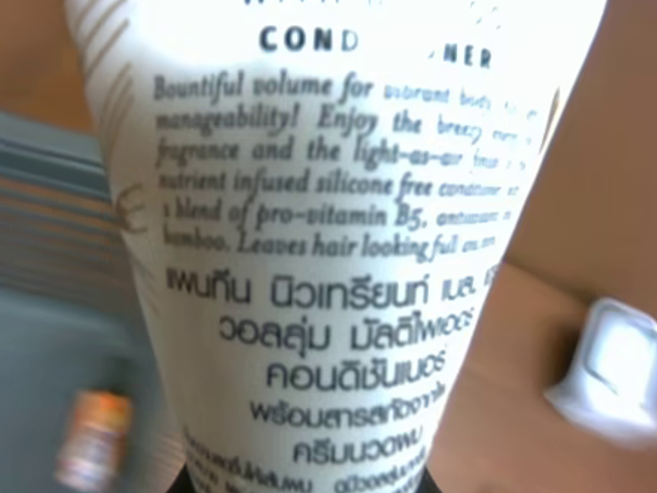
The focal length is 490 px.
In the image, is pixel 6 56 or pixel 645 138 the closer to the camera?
pixel 645 138

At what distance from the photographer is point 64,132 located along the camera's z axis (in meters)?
0.261

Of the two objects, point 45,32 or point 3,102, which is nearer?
point 3,102

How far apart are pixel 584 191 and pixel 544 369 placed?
22.9 cm

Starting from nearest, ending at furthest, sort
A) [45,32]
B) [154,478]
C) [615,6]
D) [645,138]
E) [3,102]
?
[615,6], [154,478], [645,138], [3,102], [45,32]

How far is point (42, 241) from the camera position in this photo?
0.332 meters

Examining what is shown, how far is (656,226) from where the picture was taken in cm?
52.9

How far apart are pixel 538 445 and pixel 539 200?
0.282 meters

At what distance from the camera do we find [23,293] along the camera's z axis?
1.433ft

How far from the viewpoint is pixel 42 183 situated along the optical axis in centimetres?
26.7

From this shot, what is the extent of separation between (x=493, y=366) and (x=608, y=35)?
1.228ft

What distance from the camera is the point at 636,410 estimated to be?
556 mm

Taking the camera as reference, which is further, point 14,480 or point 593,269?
point 593,269

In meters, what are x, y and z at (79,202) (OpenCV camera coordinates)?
(-0.149, -0.026, 0.279)

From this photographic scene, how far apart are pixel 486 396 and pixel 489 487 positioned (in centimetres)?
9.7

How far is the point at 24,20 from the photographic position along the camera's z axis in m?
0.572

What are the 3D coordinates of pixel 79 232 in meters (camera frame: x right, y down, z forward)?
(-0.165, -0.009, 0.311)

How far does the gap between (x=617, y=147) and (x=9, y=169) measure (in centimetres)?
49.9

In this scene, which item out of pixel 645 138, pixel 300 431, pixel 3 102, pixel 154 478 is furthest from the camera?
pixel 3 102

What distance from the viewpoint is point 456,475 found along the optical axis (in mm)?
533

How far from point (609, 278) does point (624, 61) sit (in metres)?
0.307

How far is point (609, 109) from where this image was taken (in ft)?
1.452

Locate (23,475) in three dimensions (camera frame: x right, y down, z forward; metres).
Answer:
(-0.261, 0.196, 0.393)
